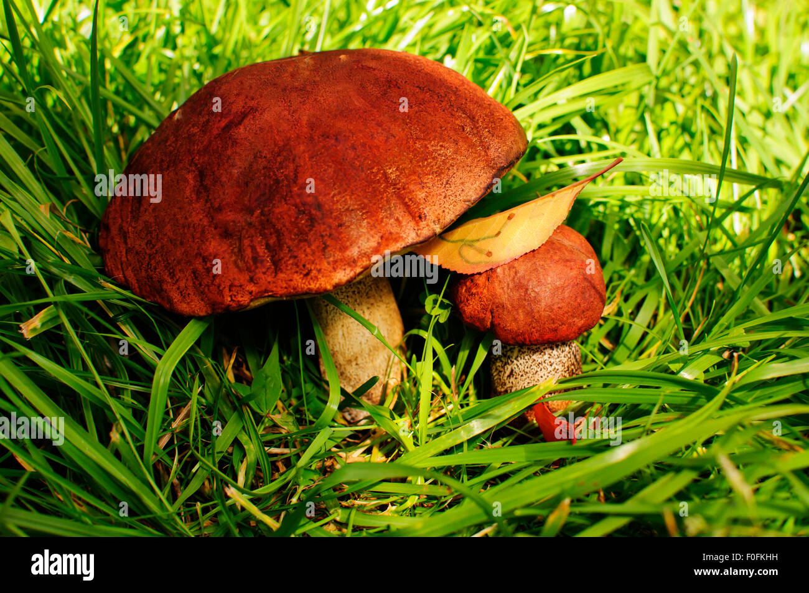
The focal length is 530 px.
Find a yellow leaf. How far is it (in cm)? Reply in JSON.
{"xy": [503, 231], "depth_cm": 15.0}
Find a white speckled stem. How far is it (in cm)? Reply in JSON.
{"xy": [359, 341], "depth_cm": 17.8}
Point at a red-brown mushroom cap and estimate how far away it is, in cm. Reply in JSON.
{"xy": [303, 175], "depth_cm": 13.0}
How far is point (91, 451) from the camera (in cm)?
13.5
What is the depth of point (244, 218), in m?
0.13
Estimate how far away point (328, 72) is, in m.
0.15
